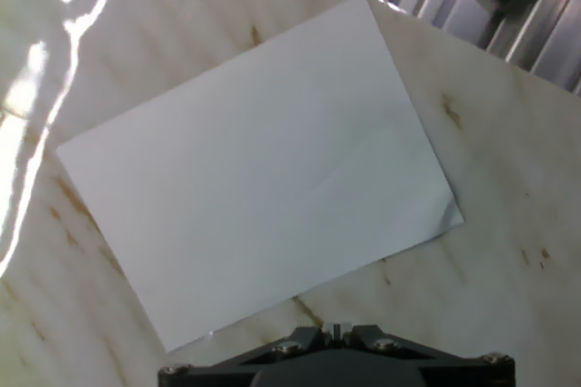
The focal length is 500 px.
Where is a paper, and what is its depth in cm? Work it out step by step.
Location: (259, 182)
Edges: (117, 256), (412, 107)
Size in pixels = √((412 − 117)² + (256 − 107)²) = 330 px
Actual size ≈ 29.4 cm
Depth = focal length × actual size ÷ size in pixels = 500 × 29.4 ÷ 330 = 44.5 cm
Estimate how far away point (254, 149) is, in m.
0.43
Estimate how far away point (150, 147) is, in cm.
43.7
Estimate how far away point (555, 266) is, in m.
0.43
